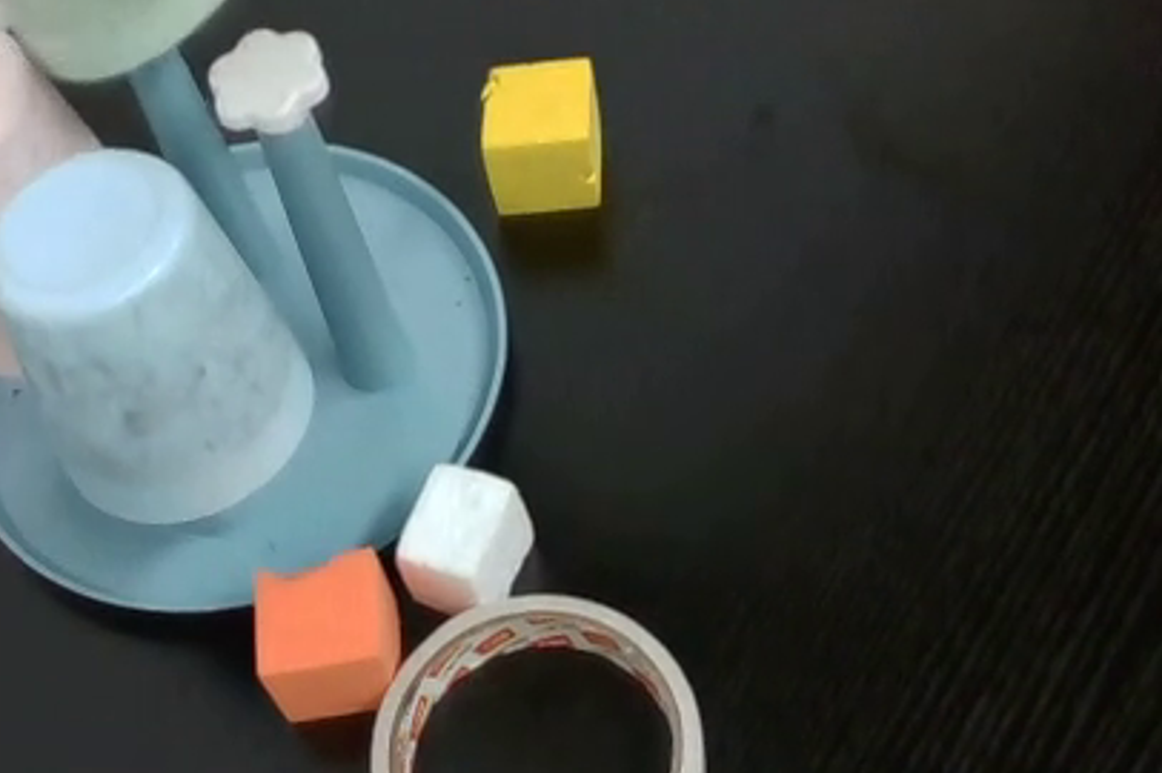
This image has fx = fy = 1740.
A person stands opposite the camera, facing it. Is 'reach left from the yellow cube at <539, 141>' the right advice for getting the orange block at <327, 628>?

No.

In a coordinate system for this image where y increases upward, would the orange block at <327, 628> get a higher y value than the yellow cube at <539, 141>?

No.

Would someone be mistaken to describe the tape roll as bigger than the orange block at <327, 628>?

No.

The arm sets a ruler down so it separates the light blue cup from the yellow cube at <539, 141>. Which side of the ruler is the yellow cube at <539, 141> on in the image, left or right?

Right.

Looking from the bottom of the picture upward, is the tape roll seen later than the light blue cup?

No.

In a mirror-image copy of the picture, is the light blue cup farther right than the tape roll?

Yes.

